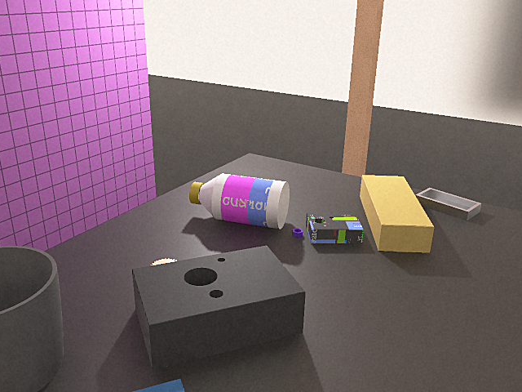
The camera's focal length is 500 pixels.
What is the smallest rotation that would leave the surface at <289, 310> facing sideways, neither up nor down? ~0 deg
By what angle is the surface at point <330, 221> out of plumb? ~90 deg
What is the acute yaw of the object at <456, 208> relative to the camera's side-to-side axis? ~45 deg
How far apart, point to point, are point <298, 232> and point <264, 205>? ~2 inches
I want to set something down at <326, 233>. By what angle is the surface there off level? ~89 deg
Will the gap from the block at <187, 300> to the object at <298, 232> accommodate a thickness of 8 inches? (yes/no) no
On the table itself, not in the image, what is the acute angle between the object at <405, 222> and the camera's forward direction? ~2 deg
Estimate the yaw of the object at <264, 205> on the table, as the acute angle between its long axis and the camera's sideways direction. ~17 deg
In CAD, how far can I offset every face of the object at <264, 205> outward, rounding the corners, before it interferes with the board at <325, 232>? ~1 inch
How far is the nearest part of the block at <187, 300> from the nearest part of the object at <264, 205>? ~4 inches
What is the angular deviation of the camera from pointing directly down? ~67 deg
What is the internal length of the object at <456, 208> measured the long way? ~3 inches
